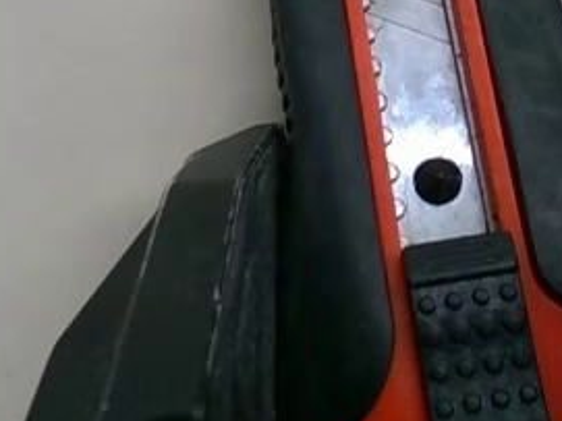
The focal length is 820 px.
Relative to the camera, point (295, 125) sits at a depth of 84 millimetres.
Along the camera's viewing axis, point (407, 27) is 86 millimetres out.
Measured from the camera, point (297, 241) is 80 millimetres away.
The range from the camera to point (504, 328) is 75 millimetres.
Measured in 3D, the distance from point (243, 312) to point (295, 125) is 24 millimetres.
Point (500, 345) sits 75 millimetres from the camera.
From where the picture was taken, point (243, 312) is about 67 millimetres away.
Point (301, 372) lies at roughly 78 millimetres from the camera.
